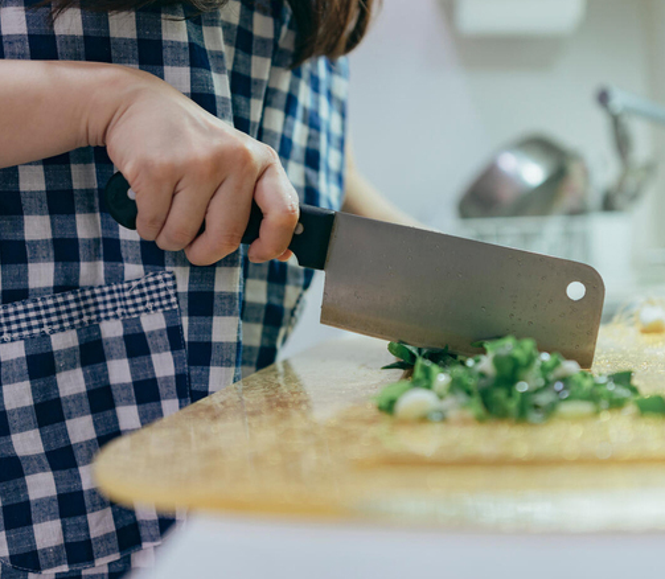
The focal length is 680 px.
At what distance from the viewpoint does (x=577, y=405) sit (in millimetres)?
415

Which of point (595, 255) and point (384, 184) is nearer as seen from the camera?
point (595, 255)

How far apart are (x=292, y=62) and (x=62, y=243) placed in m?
0.30

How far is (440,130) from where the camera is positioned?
1.90m

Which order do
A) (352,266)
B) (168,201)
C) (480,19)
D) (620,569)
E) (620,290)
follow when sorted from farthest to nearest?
(480,19), (620,290), (352,266), (168,201), (620,569)

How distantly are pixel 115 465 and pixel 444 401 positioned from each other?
0.20m

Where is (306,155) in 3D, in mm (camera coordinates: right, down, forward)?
(-29, -147, 740)

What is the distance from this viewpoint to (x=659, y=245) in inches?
73.5

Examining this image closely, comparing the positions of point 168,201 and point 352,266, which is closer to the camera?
point 168,201

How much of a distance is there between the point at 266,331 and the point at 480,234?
99 cm

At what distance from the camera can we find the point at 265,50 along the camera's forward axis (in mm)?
646

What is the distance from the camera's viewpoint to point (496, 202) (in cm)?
163

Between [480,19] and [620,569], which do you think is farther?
[480,19]

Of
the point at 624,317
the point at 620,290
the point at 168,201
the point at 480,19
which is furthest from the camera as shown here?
the point at 480,19

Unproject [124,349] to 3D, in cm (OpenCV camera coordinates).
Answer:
(-17, 5, 55)

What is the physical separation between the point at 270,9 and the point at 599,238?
1184 millimetres

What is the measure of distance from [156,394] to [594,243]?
1307 mm

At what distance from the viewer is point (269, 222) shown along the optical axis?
0.52m

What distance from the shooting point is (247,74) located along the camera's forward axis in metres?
0.63

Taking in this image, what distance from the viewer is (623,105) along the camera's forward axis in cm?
128

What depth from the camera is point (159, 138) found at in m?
0.47

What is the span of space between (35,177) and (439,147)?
1509 millimetres

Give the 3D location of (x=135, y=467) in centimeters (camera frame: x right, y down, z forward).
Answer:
(-10, 9, 36)
